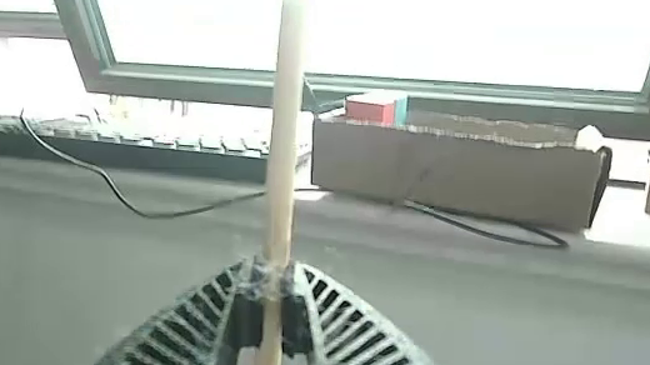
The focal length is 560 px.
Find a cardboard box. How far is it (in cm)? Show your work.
Pixel: (456, 166)
Opposite edges: (312, 154), (606, 181)
Size in the image = √((606 − 312)² + (181 − 154)²) = 295 px
Real size ≈ 18.2 cm
Distance from the camera = focal length × real size ÷ size in the image = 560 × 18.2 ÷ 295 = 34.5 cm
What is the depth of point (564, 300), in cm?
36.8
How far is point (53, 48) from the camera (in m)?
1.08
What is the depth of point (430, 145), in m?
0.36
